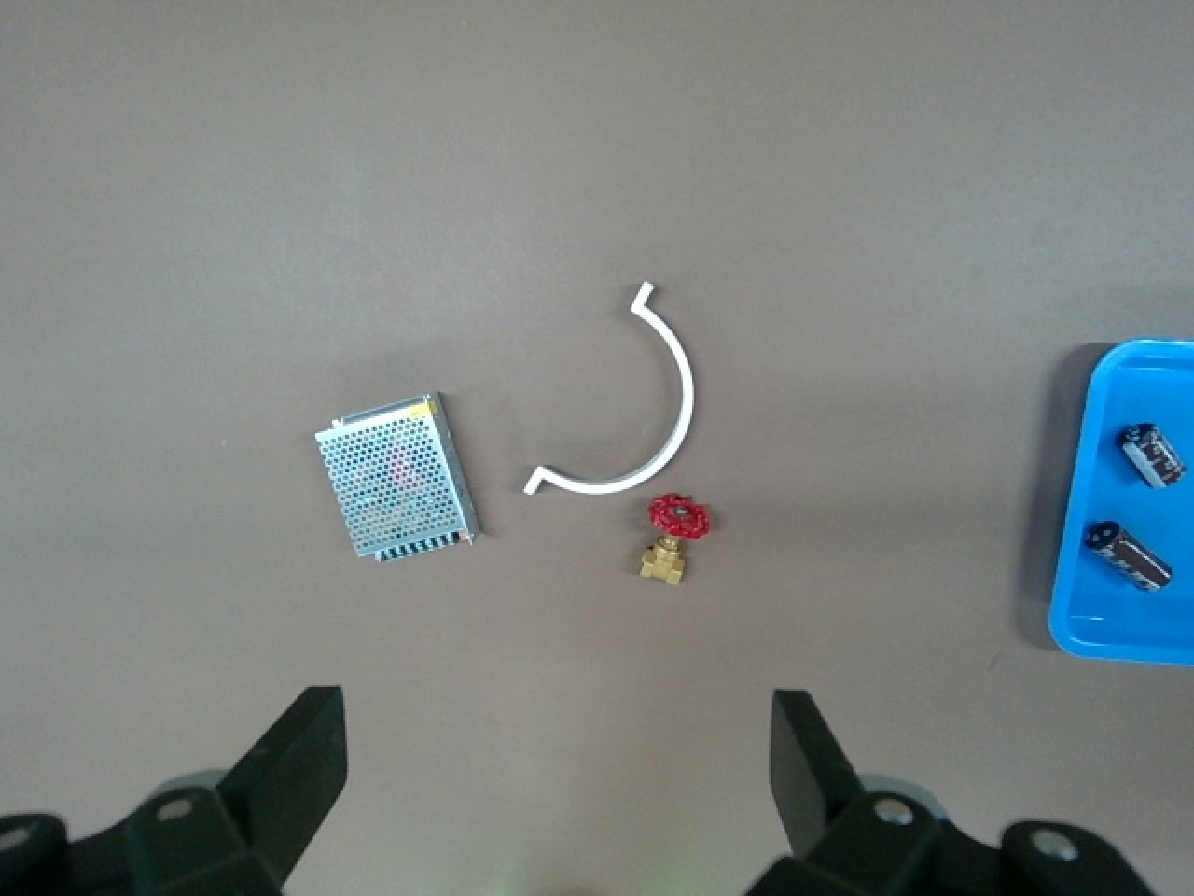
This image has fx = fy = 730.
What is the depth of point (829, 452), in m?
0.609
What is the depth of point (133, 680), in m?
0.679
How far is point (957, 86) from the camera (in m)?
0.553
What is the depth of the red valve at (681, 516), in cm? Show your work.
Real size ≈ 5.0 cm
Edges: (650, 516), (708, 516)
Size in pixels = 708 − 650 = 58 px
Distance = focal length × real size ÷ size in pixels = 730 × 5.0 ÷ 58 = 62.9 cm
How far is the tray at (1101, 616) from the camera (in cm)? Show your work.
Real size ≈ 26.2 cm
Edges: (1122, 344), (1122, 659)
Size in pixels = 659 − 344 = 315 px
Distance = focal length × real size ÷ size in pixels = 730 × 26.2 ÷ 315 = 60.7 cm
